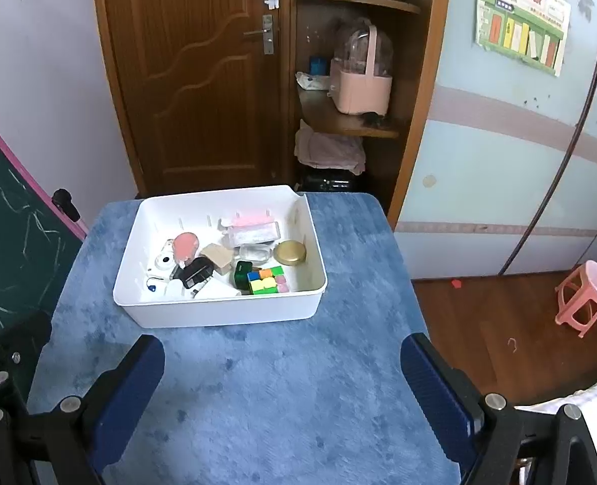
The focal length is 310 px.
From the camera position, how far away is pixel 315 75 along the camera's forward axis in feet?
3.696

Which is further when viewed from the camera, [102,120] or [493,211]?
[102,120]

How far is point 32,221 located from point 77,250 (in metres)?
0.161

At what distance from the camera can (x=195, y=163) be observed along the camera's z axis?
1.553 meters

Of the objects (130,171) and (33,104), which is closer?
(33,104)

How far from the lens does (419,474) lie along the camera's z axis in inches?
11.70

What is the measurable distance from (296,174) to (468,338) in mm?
1170

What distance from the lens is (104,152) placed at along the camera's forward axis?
121.0 cm

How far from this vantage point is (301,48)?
1.148 m

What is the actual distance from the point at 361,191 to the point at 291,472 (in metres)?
1.097

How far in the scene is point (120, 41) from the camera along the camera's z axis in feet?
3.356

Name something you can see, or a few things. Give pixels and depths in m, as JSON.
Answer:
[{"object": "lid", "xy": [290, 252], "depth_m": 0.545}, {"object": "bin", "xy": [224, 309], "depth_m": 0.410}, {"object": "cube", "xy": [267, 280], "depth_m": 0.450}]

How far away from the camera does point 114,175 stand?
52.34 inches

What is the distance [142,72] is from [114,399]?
1531mm

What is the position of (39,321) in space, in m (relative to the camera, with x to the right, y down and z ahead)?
(-0.122, 0.037, 0.106)

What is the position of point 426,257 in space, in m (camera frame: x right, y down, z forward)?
(0.542, 0.060, 1.238)

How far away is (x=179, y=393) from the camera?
36.9cm

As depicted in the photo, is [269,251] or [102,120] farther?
[102,120]
